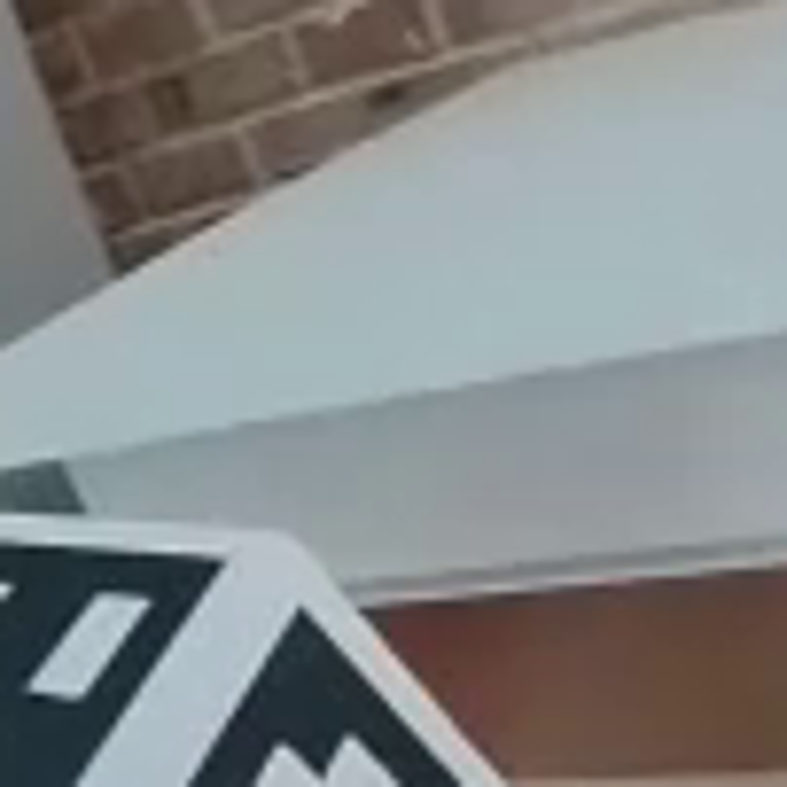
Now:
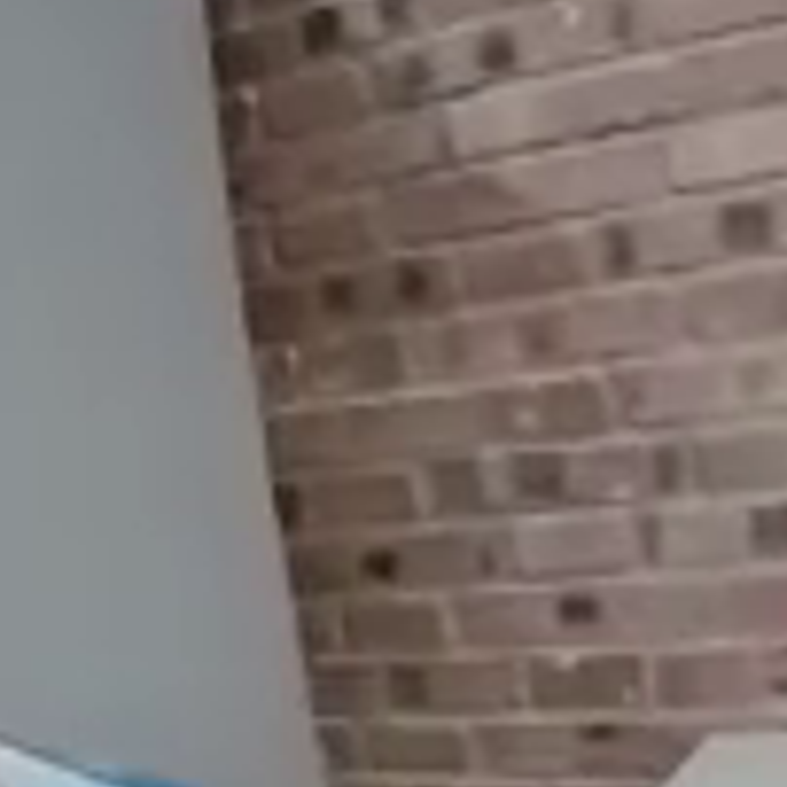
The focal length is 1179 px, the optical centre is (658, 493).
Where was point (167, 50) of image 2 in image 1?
out of view
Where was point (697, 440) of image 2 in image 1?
out of view
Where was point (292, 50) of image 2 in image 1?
out of view
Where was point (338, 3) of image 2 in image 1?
out of view
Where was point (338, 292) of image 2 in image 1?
out of view
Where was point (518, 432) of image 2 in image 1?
out of view
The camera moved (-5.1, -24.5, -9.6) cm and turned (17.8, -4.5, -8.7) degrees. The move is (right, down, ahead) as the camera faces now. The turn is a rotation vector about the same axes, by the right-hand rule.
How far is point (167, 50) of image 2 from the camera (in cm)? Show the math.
Same point in image 1: out of view, so can't triangulate
Depth ≈ 87.6 cm
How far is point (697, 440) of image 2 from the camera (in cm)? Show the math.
Same point in image 1: out of view, so can't triangulate
Depth ≈ 91.0 cm
